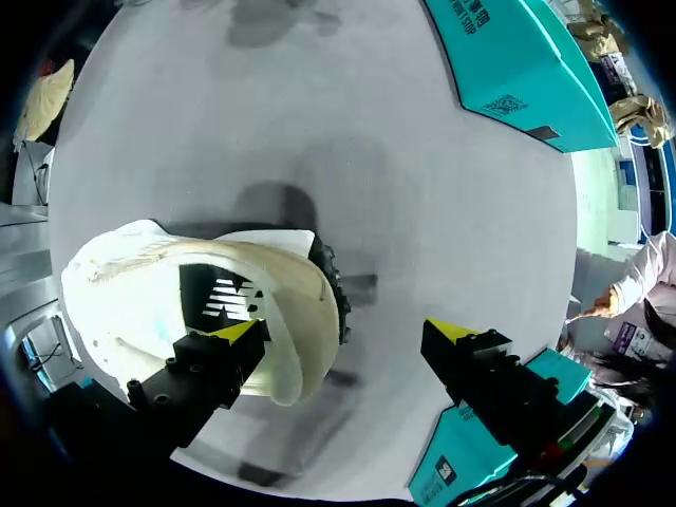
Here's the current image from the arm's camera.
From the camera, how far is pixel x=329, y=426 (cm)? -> Approximately 21 cm.
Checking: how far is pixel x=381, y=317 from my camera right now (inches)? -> That's 8 in.
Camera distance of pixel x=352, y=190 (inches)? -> It's 7 in away.
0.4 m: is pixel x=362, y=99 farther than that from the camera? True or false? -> false
